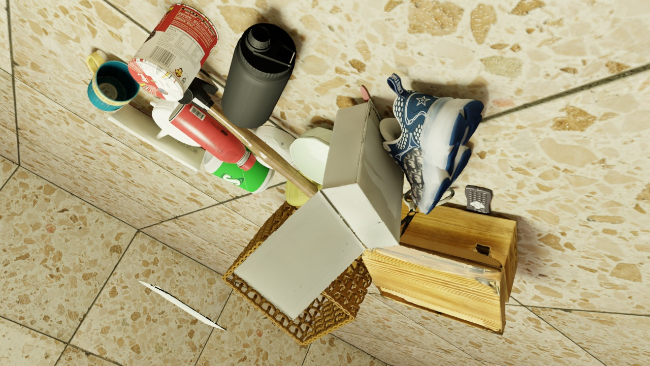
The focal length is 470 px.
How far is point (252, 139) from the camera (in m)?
0.822
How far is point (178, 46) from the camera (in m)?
0.658
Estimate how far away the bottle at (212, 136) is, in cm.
89.1
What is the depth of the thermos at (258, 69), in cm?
69.4
